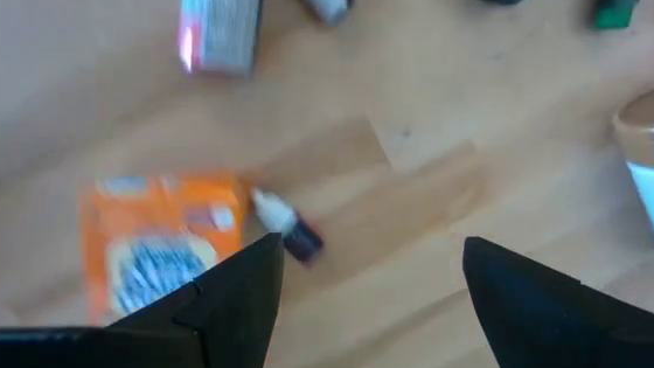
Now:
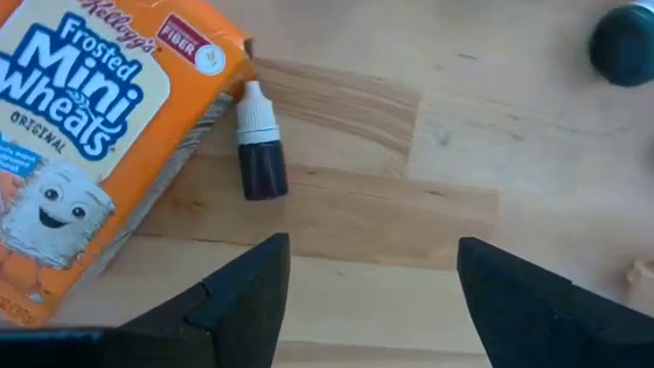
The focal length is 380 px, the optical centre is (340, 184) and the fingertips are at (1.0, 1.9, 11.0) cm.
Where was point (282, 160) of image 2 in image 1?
[307, 227]
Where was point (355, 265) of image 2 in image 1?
[400, 253]
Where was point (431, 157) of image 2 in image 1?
[405, 149]
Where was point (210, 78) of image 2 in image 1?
[231, 227]
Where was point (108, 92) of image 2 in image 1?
[182, 270]
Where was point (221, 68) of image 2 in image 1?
[232, 218]
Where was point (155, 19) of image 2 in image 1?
[178, 216]
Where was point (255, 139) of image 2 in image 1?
[281, 229]
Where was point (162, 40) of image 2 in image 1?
[190, 225]
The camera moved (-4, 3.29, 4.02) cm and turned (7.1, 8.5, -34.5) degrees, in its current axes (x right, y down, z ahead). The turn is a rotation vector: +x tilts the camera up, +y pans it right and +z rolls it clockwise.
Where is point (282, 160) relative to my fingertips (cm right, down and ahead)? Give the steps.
In image 1: (307, 227)
Lens distortion: small
With the camera's turn undone = (307, 227) rotated by (-7.1, -8.5, 34.5) degrees = (217, 230)
Parallax in y = 230 - 160 = 70 px
Pixels from centre = 230 - 184 = 46 px
Depth = (focal length × move down - pixels from centre × move ahead) / parallax = (380 × 3.29 - 46 × 4.02) / 70 = (1250.2 - 184.92) / 70 = 1065.28 / 70 = 15.2 cm
Right of the camera = (x - centre x) × depth / focal length = (282 - 340) × 15.2 / 380 = -2.3 cm
Down from the camera = (y - centre y) × depth / focal length = (160 - 184) × 15.2 / 380 = -1.0 cm
Offset = (right, down, depth) - fingertips = (-2.3, -1.0, 15.2) - (1.0, 1.9, 11.0) = (-3.3, -2.9, 4.2) cm
Between the fingers? no
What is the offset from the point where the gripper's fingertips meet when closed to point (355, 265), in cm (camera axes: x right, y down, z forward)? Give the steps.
In image 1: (400, 253)
Lens distortion: small
With the camera's turn undone = (400, 253) rotated by (-7.1, -8.5, 34.5) degrees = (282, 306)
Parallax in x = 282 - 355 = -73 px
Pixels from centre = 282 - 340 = -58 px
Depth = (focal length × move right - pixels from centre × move ahead) / parallax = (380 × (-4) - (-58) × 4.02) / (-73) = (-1520 - (-233.16)) / (-73) = -1286.84 / (-73) = 17.6 cm
Right of the camera = (x - centre x) × depth / focal length = (355 - 340) × 17.6 / 380 = 0.7 cm
Down from the camera = (y - centre y) × depth / focal length = (265 - 184) × 17.6 / 380 = 3.8 cm
Offset = (right, down, depth) - fingertips = (0.7, 3.8, 17.6) - (1.0, 1.9, 11.0) = (-0.3, 1.9, 6.6) cm
Between the fingers? no
